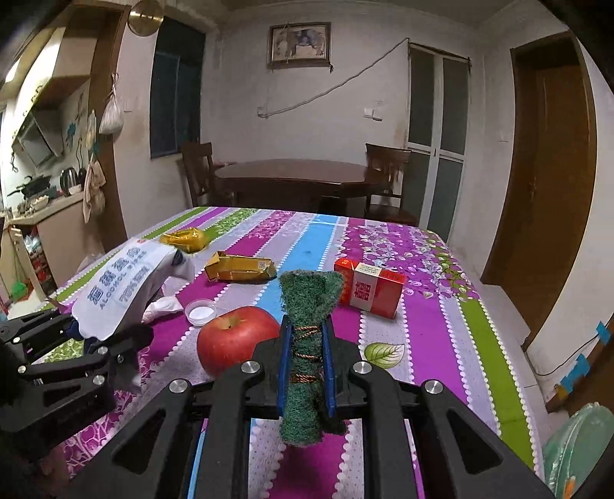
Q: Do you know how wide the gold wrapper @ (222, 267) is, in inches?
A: 1.5
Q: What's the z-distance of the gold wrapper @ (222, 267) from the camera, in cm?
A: 33.1
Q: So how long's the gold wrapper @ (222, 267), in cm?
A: 10.6
